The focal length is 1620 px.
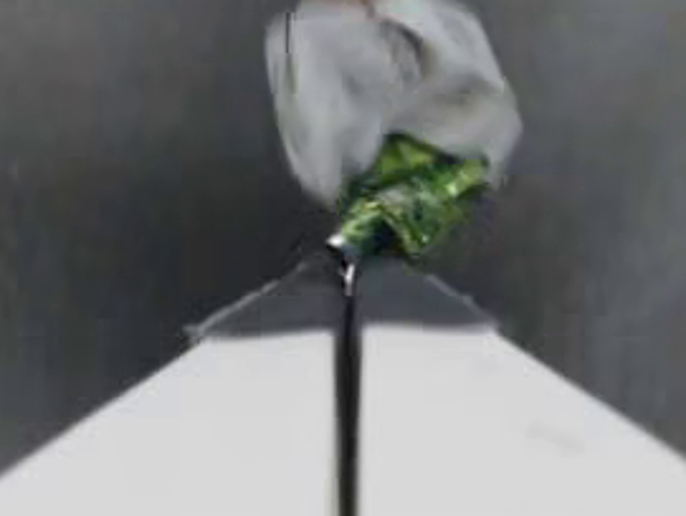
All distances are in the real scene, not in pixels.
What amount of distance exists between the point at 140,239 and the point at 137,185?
1.6 cm

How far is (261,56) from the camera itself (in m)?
0.445

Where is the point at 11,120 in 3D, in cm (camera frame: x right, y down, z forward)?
(-8.9, -3.7, 43.5)

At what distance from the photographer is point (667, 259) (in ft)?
1.360

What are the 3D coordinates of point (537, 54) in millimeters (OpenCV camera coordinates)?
(54, -56, 446)

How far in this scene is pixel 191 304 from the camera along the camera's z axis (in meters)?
0.405

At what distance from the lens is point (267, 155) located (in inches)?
16.89

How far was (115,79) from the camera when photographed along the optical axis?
441 mm

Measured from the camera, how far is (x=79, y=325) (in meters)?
0.404

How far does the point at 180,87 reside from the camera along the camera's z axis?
1.442 feet

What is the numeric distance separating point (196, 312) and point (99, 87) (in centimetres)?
7.6

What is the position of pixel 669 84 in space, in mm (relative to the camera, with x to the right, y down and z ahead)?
(89, -47, 442)

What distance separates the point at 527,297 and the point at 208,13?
0.123 meters

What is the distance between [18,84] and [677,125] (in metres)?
0.178

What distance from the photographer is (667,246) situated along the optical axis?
1.365ft

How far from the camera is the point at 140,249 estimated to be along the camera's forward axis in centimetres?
41.4

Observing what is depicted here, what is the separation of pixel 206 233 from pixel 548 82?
0.103 meters
